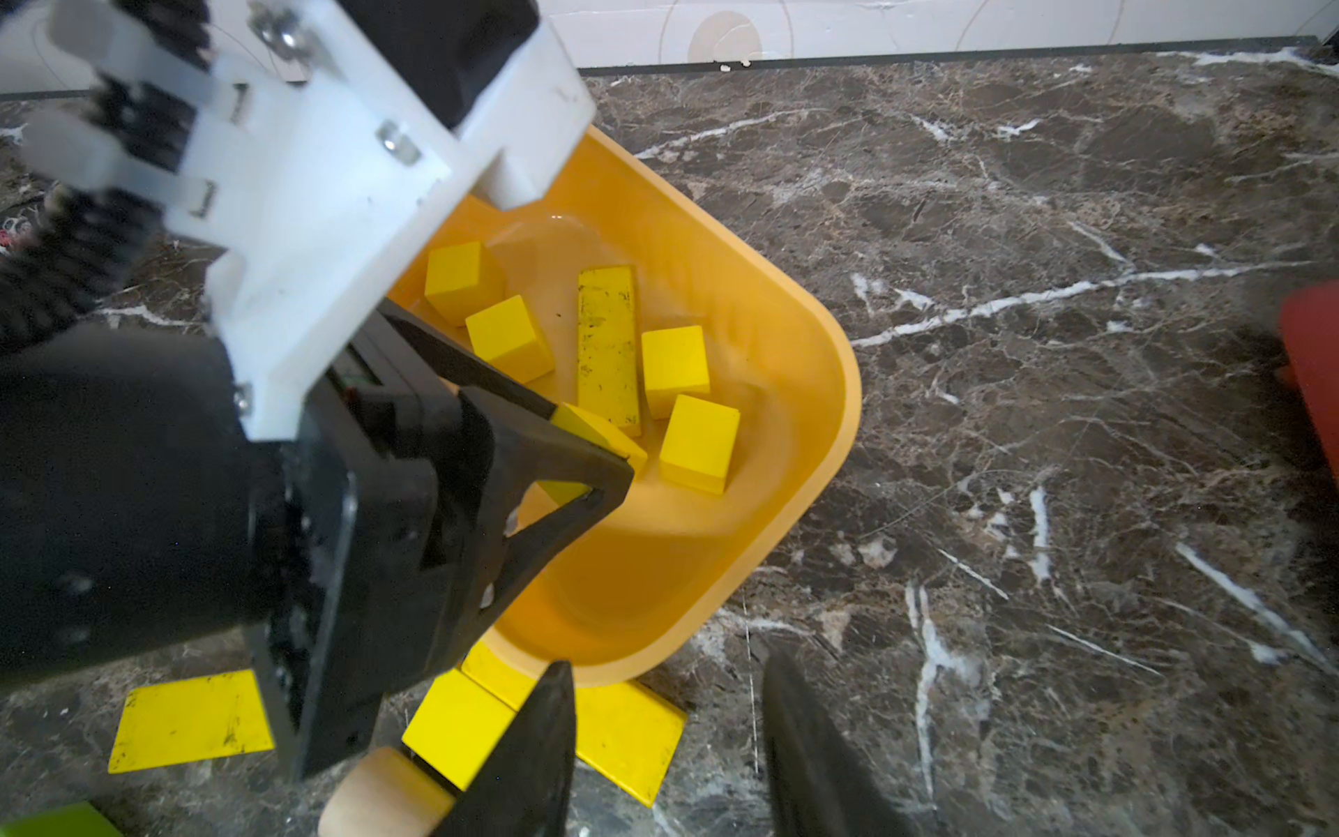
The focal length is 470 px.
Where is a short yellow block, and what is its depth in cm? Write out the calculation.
Pixel: (694, 451)
Edge pixels: (665, 434), (731, 453)
Apparent size = √((731 - 665)² + (453 - 434)²) = 69 px
True size ≈ 2.9 cm
Distance = focal length · true size / apparent size = 470 · 2.9 / 69 = 19.8 cm
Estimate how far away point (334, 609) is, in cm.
7.5
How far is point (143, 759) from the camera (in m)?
0.193
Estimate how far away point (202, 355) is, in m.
0.085
